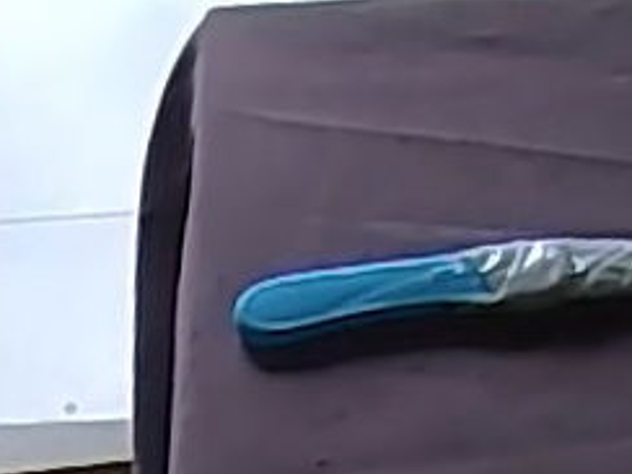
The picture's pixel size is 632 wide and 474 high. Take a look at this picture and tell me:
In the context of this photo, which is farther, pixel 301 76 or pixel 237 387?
pixel 301 76

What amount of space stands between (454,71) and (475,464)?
17.5 cm

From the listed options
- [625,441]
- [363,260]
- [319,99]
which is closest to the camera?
[625,441]

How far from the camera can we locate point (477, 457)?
451mm

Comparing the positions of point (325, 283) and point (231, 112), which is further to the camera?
point (231, 112)

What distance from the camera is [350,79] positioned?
576mm

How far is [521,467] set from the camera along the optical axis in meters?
0.447

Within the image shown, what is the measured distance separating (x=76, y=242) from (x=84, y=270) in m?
0.036

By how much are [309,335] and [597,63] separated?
161 mm

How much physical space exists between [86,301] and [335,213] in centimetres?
85.1

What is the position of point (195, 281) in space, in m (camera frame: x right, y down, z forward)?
(-0.037, 0.014, 0.503)

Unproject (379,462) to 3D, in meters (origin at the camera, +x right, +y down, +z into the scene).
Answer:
(0.018, 0.063, 0.452)

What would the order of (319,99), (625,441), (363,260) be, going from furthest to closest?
(319,99) → (363,260) → (625,441)

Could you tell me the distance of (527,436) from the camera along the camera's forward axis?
0.455 m

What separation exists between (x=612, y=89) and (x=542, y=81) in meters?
0.025

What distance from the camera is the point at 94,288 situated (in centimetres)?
132.9

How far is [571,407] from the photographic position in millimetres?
460

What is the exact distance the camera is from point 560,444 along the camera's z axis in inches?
17.76

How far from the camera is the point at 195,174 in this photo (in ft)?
1.803

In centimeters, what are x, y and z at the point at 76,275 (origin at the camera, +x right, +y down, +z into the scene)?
(-19.4, 3.1, 132.2)

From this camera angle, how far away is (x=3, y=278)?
4.392 feet

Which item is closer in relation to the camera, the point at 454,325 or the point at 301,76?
the point at 454,325

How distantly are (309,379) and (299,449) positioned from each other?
2.6cm
